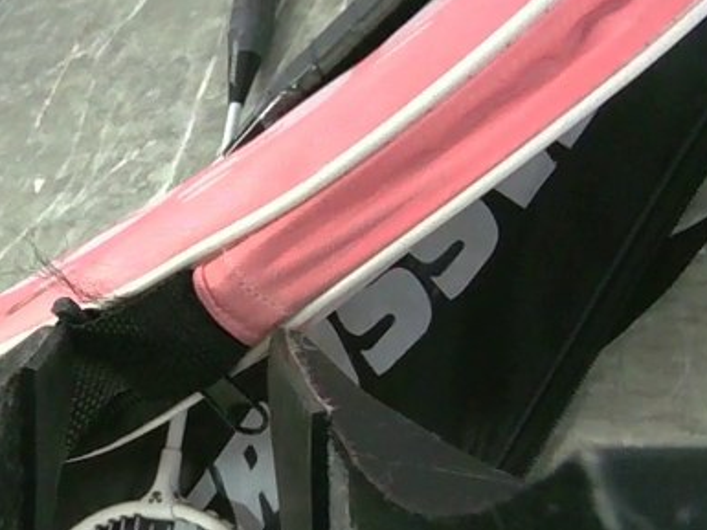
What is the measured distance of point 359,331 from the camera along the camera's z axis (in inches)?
13.30

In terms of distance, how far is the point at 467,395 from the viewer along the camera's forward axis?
1.006 feet

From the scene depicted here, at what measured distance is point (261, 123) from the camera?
0.396 meters

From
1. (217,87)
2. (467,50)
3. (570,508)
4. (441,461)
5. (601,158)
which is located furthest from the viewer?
(217,87)

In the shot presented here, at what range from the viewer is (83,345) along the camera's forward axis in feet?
0.467

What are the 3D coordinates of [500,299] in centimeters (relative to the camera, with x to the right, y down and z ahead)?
(5.4, 1.3, 31.9)

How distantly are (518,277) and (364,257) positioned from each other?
181mm

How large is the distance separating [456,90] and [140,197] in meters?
0.370

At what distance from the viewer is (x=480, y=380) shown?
307mm

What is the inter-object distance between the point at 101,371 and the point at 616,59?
0.108 meters

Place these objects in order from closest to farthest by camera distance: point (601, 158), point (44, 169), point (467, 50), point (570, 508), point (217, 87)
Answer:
1. point (570, 508)
2. point (467, 50)
3. point (601, 158)
4. point (217, 87)
5. point (44, 169)

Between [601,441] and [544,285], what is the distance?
58 millimetres

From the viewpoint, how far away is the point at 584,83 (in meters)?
0.147

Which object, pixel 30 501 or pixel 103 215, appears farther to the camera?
pixel 103 215

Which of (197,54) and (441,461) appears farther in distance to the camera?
(197,54)

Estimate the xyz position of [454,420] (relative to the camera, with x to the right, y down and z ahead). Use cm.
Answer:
(3.5, 5.7, 30.5)

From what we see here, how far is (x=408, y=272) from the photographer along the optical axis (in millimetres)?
342

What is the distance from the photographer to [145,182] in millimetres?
483

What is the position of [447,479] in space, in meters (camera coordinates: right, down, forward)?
(0.008, 0.020, 0.078)

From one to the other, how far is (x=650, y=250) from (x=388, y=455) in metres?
0.229

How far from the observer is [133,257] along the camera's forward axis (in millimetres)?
150

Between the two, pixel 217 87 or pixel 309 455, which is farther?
pixel 217 87

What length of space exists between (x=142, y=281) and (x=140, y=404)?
1.06 inches
